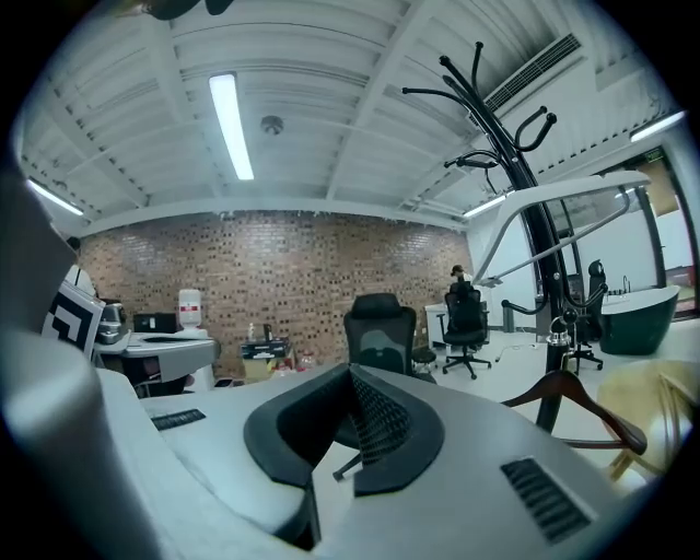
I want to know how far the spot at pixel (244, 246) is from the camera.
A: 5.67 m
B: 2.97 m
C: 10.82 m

B

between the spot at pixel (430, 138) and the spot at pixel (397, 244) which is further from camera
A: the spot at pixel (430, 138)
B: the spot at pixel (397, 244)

B

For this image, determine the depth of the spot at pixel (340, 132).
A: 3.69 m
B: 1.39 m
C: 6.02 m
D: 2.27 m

D

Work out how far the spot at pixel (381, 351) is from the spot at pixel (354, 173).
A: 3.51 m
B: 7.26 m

A

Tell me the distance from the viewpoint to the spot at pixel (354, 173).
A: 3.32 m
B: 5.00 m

A

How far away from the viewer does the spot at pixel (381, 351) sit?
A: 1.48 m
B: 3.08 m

A

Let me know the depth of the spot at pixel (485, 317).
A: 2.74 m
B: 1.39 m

A

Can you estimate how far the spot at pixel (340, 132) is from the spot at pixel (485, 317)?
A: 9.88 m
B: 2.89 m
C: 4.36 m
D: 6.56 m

C

